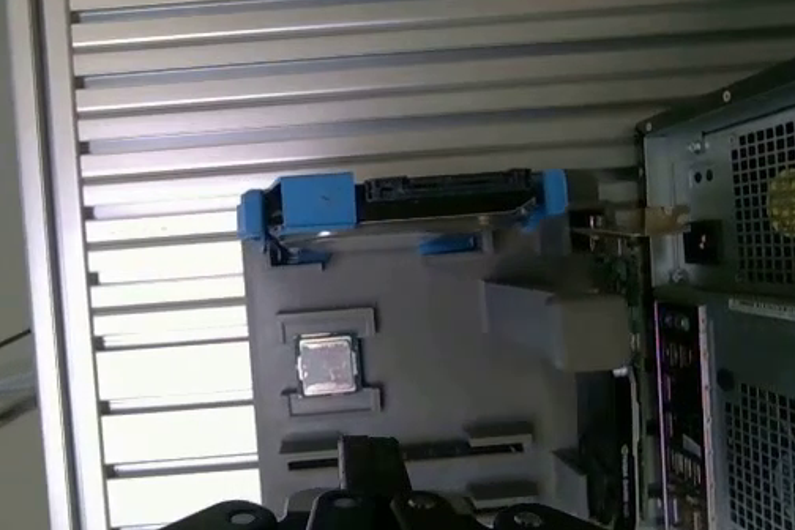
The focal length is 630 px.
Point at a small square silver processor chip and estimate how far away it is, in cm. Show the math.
Pixel: (327, 358)
Opposite edges: (297, 365), (357, 365)
Apparent size = 357 - 297 = 60 px
Real size ≈ 3.5 cm
Distance = focal length × real size / apparent size = 630 × 3.5 / 60 = 36.8 cm
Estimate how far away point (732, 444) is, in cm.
30.9
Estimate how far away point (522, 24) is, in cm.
37.7
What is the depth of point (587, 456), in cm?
33.7
